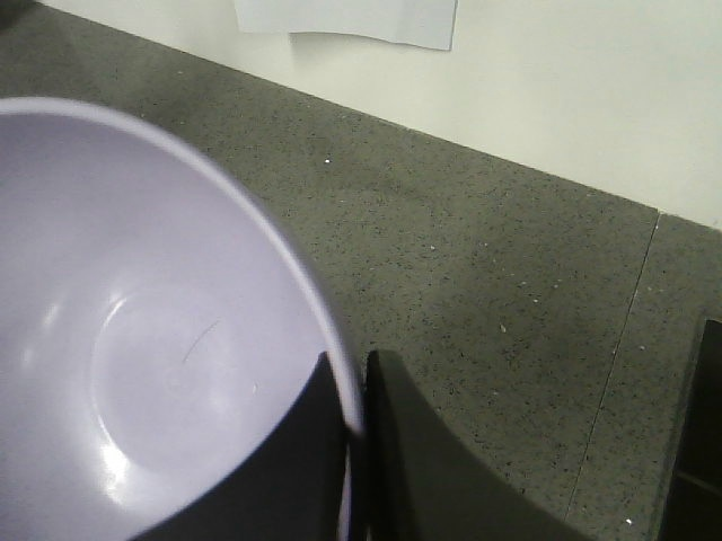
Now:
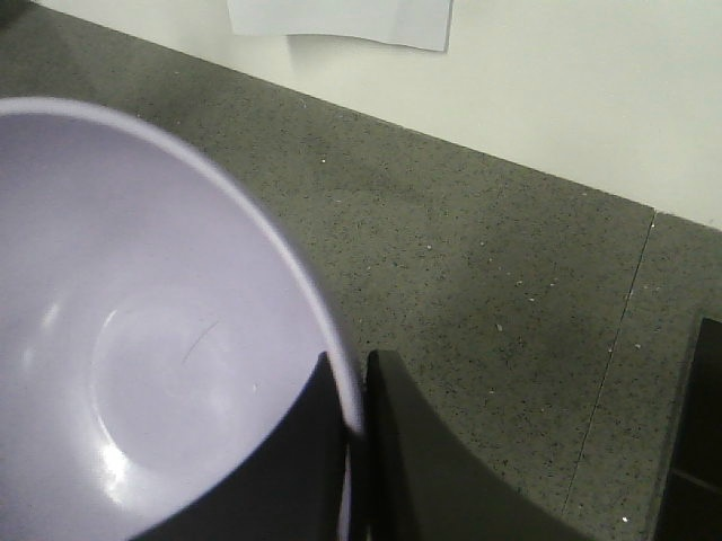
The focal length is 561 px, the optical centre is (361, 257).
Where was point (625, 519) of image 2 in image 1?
[629, 520]
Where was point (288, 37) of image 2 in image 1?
[292, 36]
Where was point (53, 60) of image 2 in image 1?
[57, 59]
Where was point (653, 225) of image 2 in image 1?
[657, 227]
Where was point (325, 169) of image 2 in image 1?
[329, 170]
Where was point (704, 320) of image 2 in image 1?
[708, 322]
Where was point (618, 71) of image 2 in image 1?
[623, 72]
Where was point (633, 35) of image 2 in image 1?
[638, 36]
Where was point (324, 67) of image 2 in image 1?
[328, 67]
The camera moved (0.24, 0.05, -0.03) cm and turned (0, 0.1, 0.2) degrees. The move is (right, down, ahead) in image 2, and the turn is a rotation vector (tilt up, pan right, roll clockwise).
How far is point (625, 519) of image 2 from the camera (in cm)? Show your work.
Same point in image 1: (629, 520)
Lens distortion: small
With the camera's turn undone = (629, 520) rotated by (0, -0.1, -0.2) degrees = (629, 519)
Disparity in x = 629 − 625 = 4 px, too small to triangulate
Estimated depth ≈ 41.7 cm
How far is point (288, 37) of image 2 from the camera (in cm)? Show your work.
Same point in image 1: (292, 36)
Lens distortion: small
With the camera's turn undone = (292, 36) rotated by (0, -0.1, -0.2) degrees = (290, 36)
Disparity in x = 290 − 288 = 2 px, too small to triangulate
Estimated depth ≈ 64.4 cm
